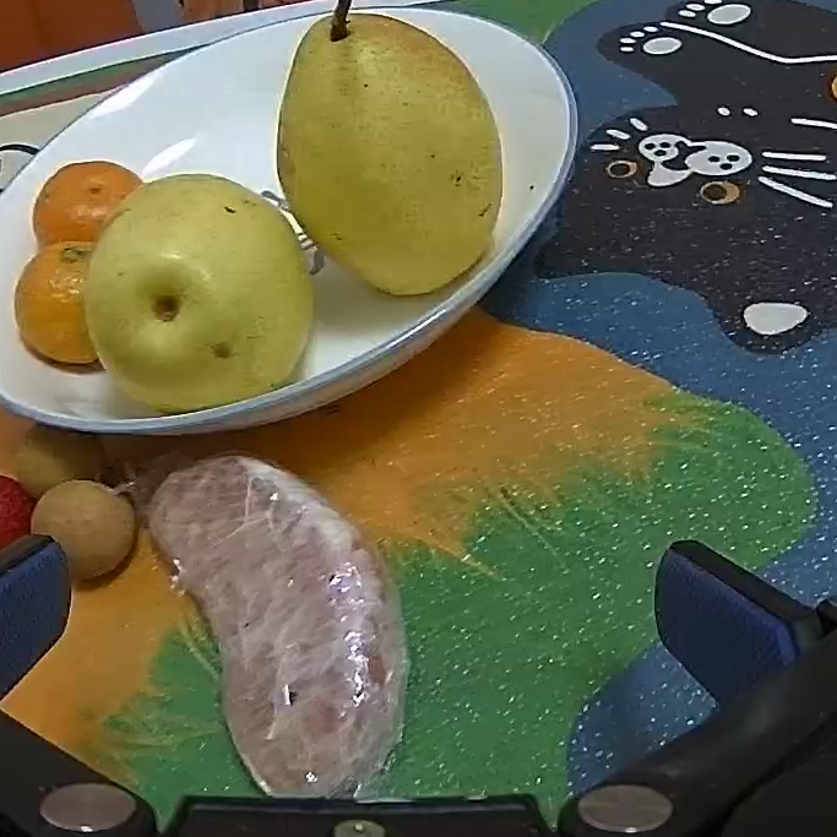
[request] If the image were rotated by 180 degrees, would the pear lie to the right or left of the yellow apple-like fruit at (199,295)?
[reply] Left.
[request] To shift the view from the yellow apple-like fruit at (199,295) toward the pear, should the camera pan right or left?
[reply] Right.
